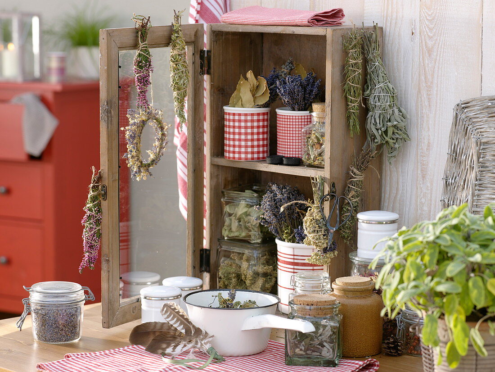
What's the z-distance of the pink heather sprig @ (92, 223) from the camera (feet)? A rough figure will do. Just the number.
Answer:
7
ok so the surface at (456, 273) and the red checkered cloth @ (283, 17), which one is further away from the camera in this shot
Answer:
red checkered cloth @ (283, 17)
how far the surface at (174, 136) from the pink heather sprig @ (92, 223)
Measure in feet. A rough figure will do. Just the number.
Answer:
1
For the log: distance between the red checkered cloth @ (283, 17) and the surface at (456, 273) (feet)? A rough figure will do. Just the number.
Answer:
2
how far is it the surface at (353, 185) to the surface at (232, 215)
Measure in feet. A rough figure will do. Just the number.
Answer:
1
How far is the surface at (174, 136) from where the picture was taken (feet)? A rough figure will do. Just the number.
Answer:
8
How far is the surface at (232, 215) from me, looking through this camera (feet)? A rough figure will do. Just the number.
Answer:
7
